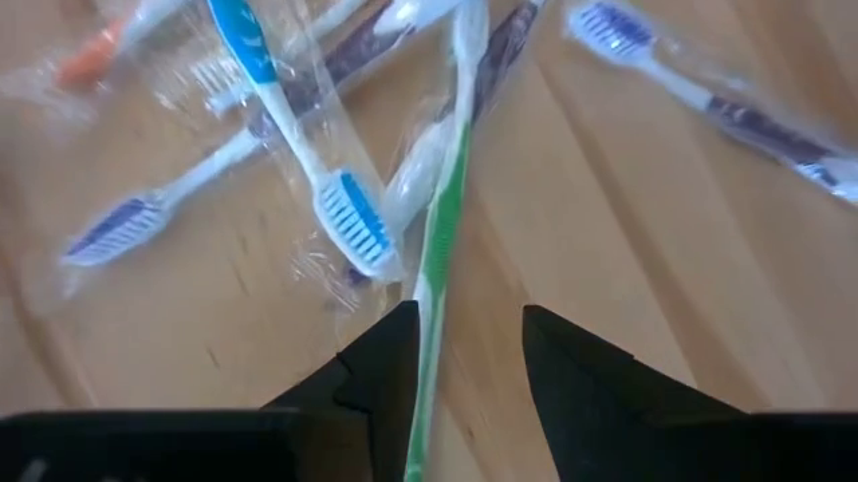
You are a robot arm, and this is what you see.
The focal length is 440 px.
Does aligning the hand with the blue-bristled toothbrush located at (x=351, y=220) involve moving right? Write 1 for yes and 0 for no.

0

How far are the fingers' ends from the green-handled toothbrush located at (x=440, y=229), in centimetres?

4.5 cm

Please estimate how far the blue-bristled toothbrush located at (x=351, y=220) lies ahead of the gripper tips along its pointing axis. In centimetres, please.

3.3 cm

